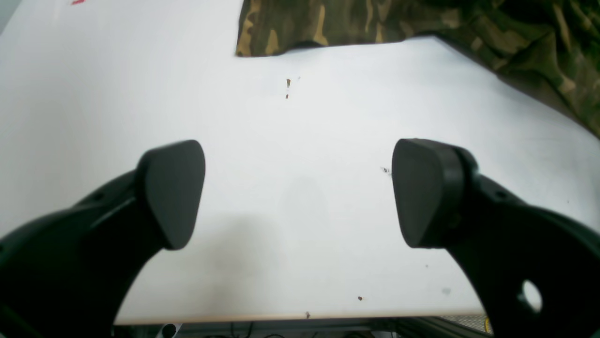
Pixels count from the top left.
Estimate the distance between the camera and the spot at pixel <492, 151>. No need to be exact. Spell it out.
One hundred ninety-eight millimetres.
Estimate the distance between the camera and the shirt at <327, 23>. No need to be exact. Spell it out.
Two hundred sixty-three millimetres.
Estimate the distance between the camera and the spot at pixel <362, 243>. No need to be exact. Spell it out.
One hundred eighty-three millimetres.
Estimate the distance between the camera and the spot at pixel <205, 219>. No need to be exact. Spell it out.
Two hundred seven millimetres.
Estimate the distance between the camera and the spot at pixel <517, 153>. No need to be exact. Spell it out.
One hundred ninety-five millimetres.
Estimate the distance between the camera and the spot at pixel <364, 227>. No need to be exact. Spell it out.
One hundred eighty-seven millimetres.
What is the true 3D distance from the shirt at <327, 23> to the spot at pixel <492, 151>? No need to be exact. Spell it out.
One hundred ninety-six millimetres.
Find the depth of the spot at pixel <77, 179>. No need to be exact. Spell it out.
Two hundred forty-one millimetres.
